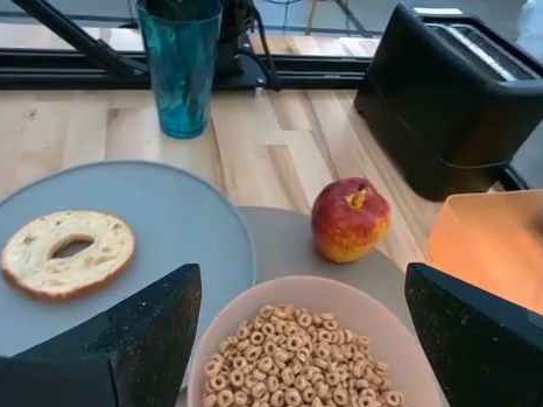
Which direction, right or left, would a robot push the bagel to get it to the apple?

Right.

Vertically in the frame, which direction is the apple from the bagel: down or up?

Up.

Based on the image, is the apple less than 0.2 m across? Return a boolean.

True

